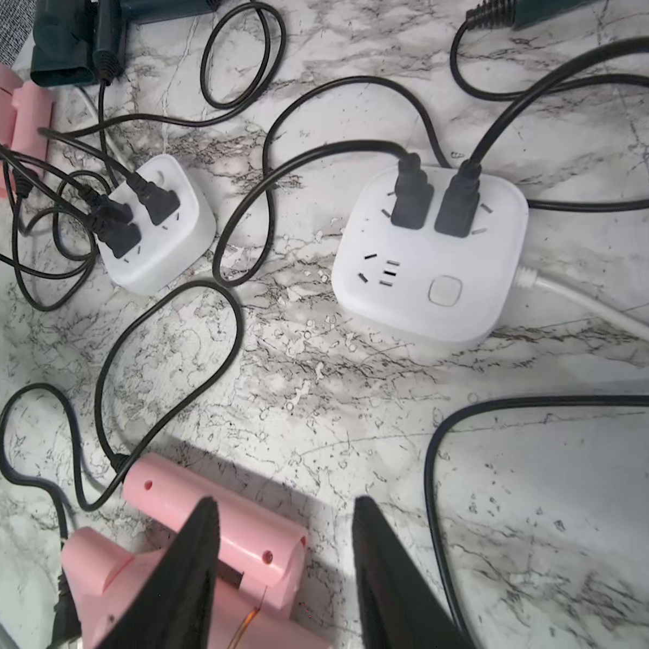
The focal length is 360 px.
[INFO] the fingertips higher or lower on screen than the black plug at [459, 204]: Lower.
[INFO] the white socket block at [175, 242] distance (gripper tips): 23.7 cm.
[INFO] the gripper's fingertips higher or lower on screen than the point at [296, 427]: Lower.
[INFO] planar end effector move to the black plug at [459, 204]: 9.1 cm right, 5.1 cm up.
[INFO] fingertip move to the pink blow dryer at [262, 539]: 1.4 cm left, 10.3 cm down, 6.4 cm forward.
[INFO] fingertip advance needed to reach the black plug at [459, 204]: 13.7 cm.
